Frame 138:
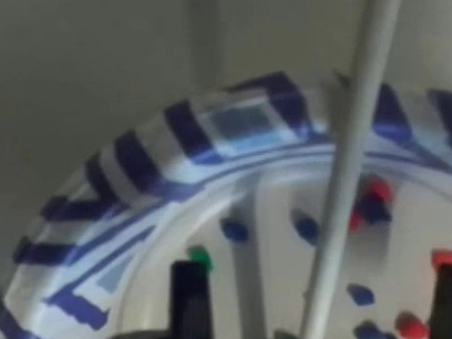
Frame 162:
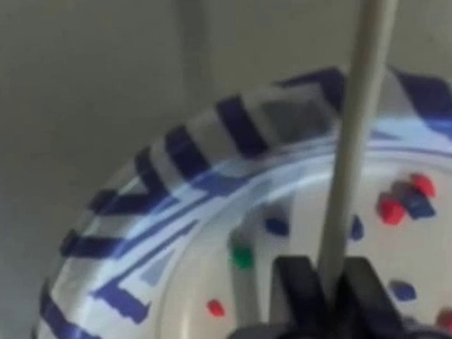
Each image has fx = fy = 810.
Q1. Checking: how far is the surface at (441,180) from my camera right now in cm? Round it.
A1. By my estimate, the surface at (441,180) is 18 cm from the camera.

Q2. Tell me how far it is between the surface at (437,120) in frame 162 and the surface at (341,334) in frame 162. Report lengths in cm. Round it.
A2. The distance from the surface at (437,120) in frame 162 to the surface at (341,334) in frame 162 is 5 cm.

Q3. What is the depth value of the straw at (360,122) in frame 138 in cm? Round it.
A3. The camera sees the straw at (360,122) in frame 138 at a depth of 14 cm.

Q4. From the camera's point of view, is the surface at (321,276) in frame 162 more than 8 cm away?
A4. yep

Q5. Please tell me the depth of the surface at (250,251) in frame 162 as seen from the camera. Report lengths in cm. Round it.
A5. Along the camera's viewing axis, the surface at (250,251) in frame 162 is 19 cm out.

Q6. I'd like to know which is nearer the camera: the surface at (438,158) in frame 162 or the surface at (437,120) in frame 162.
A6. Of the surface at (438,158) in frame 162 and the surface at (437,120) in frame 162, nearest the camera position is the surface at (437,120) in frame 162.

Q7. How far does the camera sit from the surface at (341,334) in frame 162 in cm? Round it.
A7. Along the camera's viewing axis, the surface at (341,334) in frame 162 is 17 cm out.

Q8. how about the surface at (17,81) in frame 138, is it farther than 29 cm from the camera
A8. nope

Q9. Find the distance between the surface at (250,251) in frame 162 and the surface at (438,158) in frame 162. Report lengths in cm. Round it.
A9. Taking depth into account, the surface at (250,251) in frame 162 and the surface at (438,158) in frame 162 are 5 cm apart.

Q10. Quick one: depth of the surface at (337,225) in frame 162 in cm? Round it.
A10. The surface at (337,225) in frame 162 lies at roughly 15 cm from the camera.

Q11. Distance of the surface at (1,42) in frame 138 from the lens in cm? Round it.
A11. From the lens, the surface at (1,42) in frame 138 is about 18 cm away.

